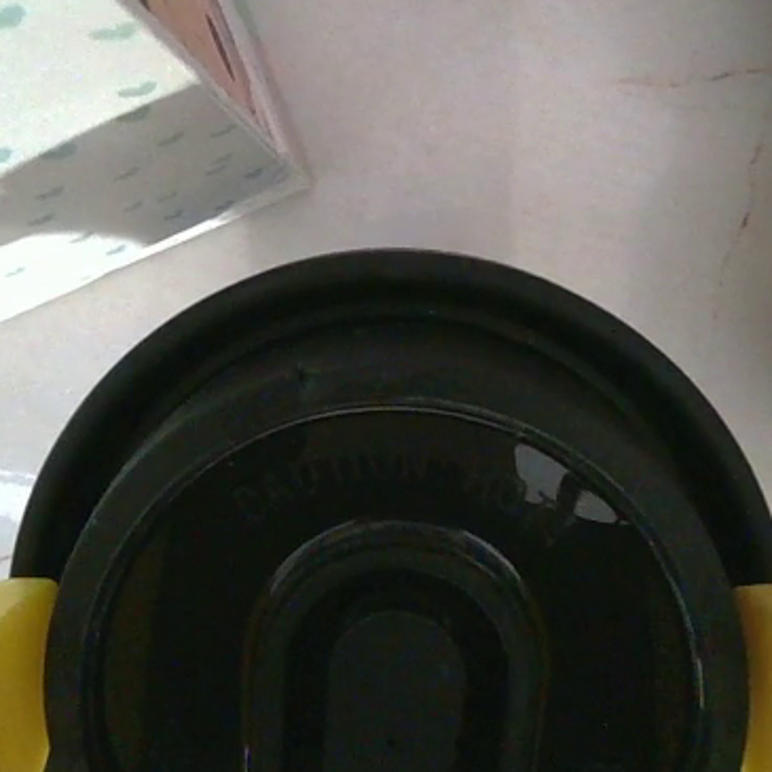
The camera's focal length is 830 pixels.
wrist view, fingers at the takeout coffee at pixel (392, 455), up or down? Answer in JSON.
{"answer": "up"}
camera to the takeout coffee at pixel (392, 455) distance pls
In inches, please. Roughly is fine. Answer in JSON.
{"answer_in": 3}
